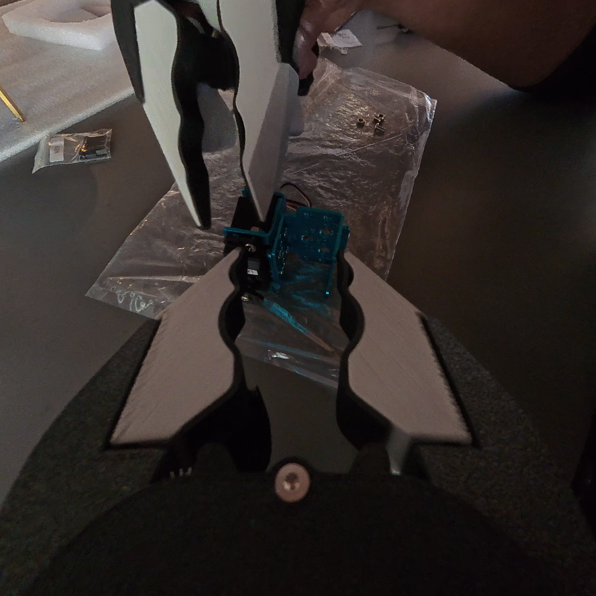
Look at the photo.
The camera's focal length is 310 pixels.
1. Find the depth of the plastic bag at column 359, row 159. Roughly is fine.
256 millimetres
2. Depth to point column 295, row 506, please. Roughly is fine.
52 millimetres
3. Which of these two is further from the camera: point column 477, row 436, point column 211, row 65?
point column 211, row 65
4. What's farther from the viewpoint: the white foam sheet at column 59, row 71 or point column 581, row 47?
the white foam sheet at column 59, row 71
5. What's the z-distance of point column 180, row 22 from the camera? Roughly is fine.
129 millimetres
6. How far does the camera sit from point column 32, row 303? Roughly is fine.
193 millimetres
